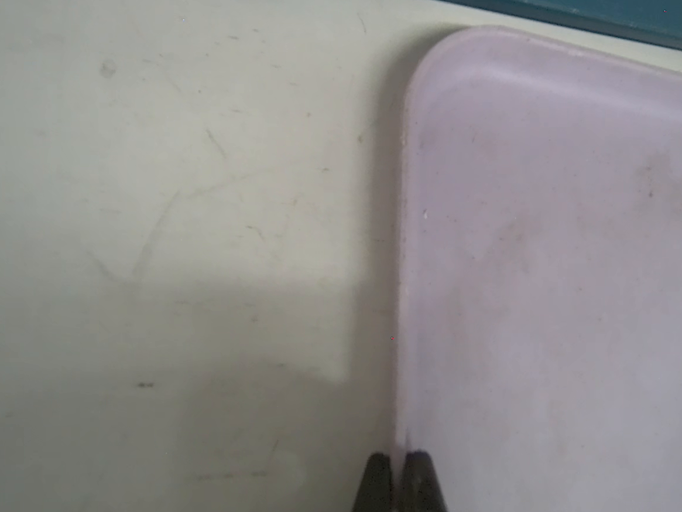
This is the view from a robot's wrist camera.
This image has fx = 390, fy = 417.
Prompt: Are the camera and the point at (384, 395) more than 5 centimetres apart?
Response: yes

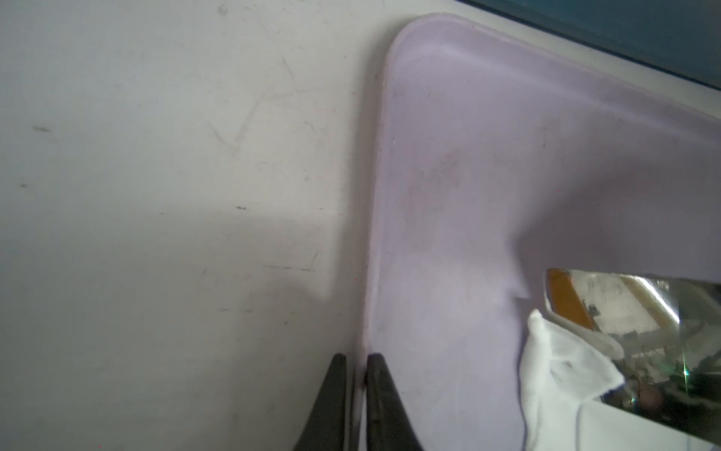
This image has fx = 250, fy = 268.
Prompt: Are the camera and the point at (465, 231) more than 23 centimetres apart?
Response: no

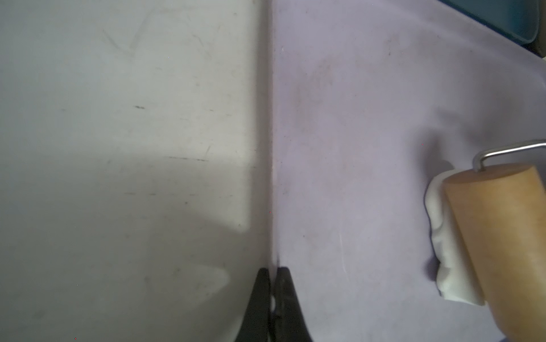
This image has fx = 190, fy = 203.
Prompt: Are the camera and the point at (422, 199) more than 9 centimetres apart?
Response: yes

